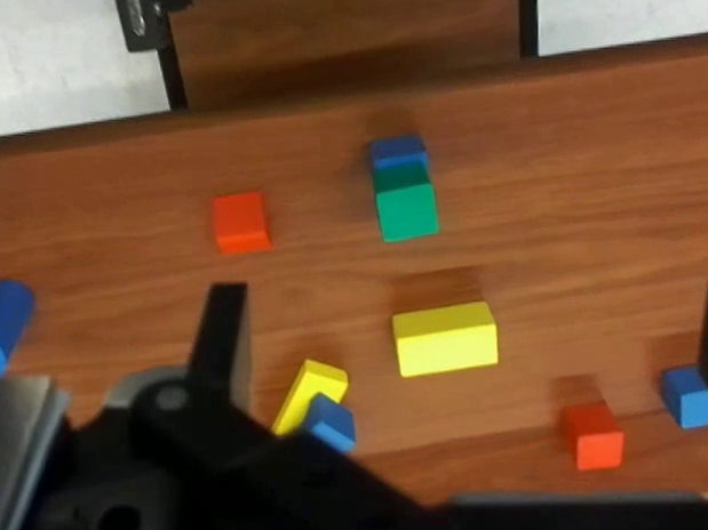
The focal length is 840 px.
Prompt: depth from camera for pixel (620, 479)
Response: The camera is 24.9 in from pixel (620, 479).

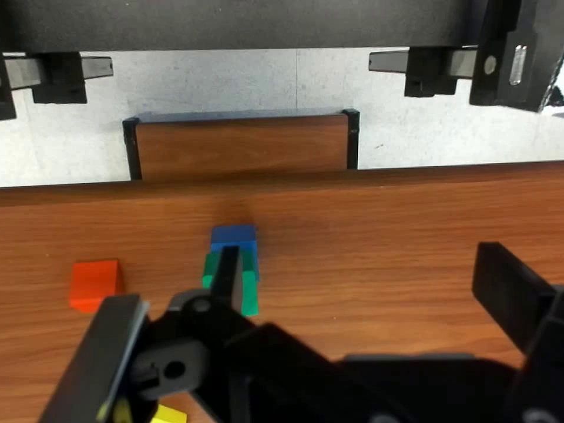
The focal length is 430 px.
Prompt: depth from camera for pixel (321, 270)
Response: The camera is 12.2 in from pixel (321, 270).

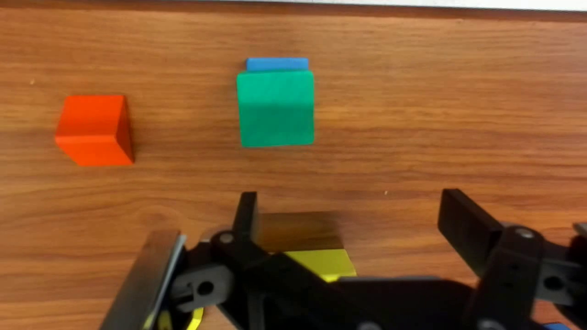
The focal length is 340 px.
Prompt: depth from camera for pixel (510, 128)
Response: The camera is 8.1 in from pixel (510, 128).

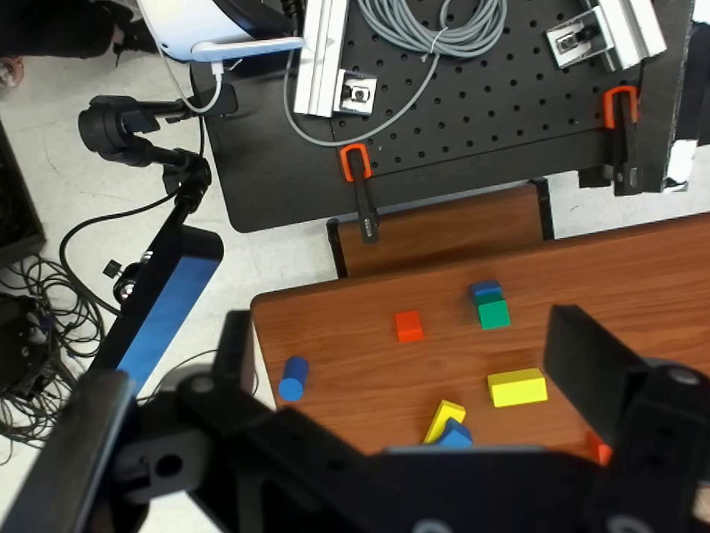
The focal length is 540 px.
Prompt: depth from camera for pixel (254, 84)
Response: The camera is 23.3 in from pixel (254, 84).

